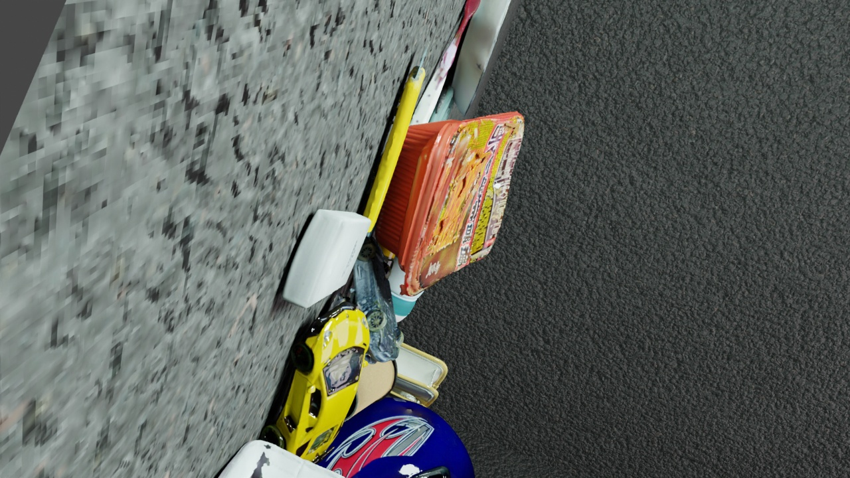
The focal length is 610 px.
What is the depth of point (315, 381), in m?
0.471
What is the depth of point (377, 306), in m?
0.539
